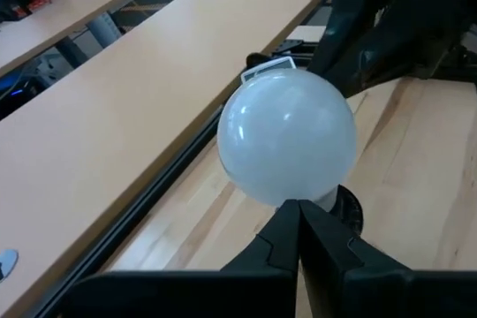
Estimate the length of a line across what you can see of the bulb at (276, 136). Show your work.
True span ≈ 6.0 cm
Edges: (219, 144), (354, 127)
Span in pixels = √((354 - 219)² + (144 - 127)²) = 136 px
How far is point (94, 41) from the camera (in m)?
2.002
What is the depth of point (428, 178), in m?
0.398
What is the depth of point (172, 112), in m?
0.682
